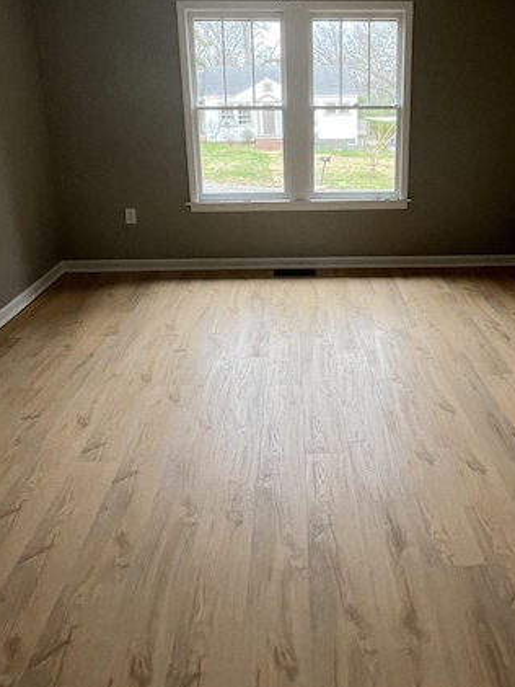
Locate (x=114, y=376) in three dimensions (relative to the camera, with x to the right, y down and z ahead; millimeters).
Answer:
(-726, 124, 3255)

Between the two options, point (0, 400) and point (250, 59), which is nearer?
point (0, 400)

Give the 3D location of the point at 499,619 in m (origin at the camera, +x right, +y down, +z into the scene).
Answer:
(0.70, 0.75, 1.76)

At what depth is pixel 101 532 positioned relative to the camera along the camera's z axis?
222cm

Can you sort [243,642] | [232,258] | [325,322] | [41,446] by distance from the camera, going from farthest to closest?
[232,258] > [325,322] > [41,446] > [243,642]

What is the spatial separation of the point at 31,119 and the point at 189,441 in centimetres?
286

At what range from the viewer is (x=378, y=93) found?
4.24m

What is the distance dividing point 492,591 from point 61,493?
1558mm

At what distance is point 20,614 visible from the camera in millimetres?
1940

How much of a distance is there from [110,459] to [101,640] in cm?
86

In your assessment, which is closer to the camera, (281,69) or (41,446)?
(41,446)

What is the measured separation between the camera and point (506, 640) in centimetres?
170

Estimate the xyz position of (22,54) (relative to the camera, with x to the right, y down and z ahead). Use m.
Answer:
(-1.64, -2.04, 3.96)

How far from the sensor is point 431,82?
4133 millimetres

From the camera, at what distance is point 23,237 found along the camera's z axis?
422 cm

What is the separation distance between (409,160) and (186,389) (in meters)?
2.64

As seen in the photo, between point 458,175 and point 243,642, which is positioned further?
point 458,175

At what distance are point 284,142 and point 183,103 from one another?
0.83m

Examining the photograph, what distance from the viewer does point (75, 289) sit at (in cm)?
454

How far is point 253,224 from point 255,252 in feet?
0.77

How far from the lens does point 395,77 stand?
165 inches

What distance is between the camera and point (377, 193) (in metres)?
4.57

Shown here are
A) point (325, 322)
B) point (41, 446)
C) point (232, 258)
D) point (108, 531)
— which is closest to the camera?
point (108, 531)
